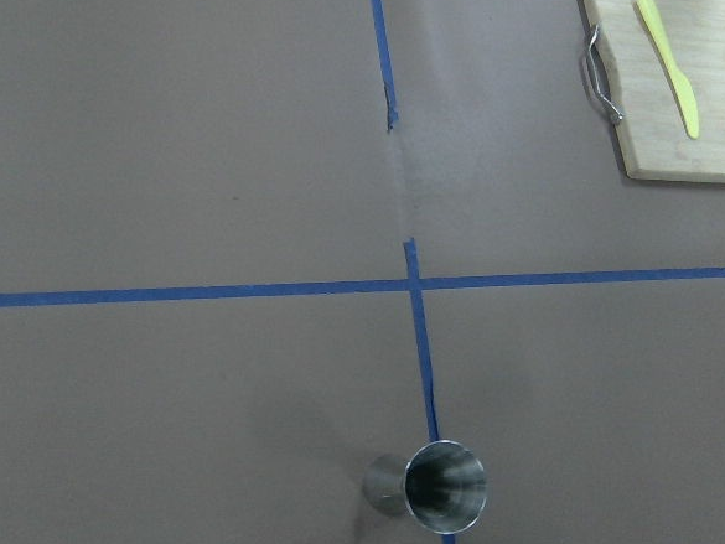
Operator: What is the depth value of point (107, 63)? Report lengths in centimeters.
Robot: The camera sees point (107, 63) at a depth of 49 centimeters.
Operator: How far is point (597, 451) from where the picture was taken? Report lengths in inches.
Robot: The estimated depth of point (597, 451) from the camera is 18 inches.
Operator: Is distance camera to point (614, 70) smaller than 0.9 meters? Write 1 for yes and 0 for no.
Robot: 1
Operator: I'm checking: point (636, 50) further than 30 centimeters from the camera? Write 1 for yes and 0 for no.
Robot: 1
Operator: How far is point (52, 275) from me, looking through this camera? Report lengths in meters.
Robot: Relative to the camera, point (52, 275) sits at a depth of 0.42 meters.
